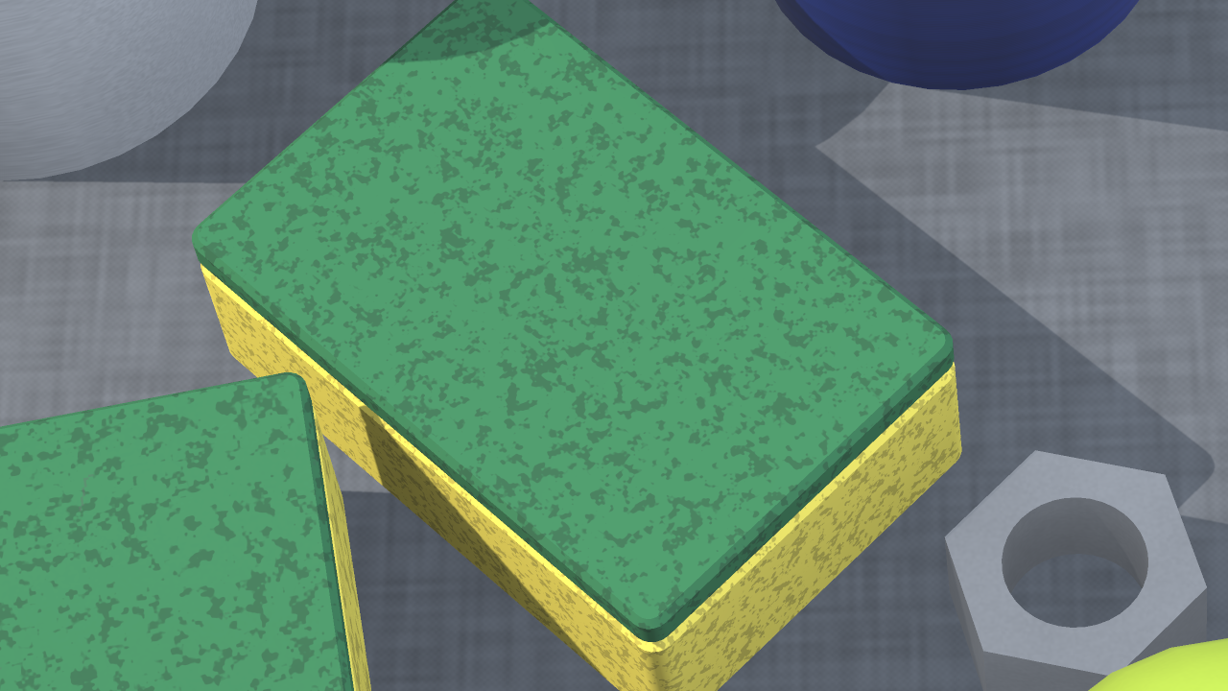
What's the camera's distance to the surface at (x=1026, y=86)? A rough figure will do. 723 mm
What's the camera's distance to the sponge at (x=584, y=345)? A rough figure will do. 669 mm
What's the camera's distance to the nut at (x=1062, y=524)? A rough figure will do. 675 mm
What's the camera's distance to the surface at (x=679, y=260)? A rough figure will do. 674 mm
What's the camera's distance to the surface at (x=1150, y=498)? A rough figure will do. 667 mm
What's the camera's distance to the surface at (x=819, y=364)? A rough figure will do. 664 mm
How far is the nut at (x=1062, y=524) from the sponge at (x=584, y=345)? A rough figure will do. 72 mm
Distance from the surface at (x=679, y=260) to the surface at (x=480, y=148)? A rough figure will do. 35 mm
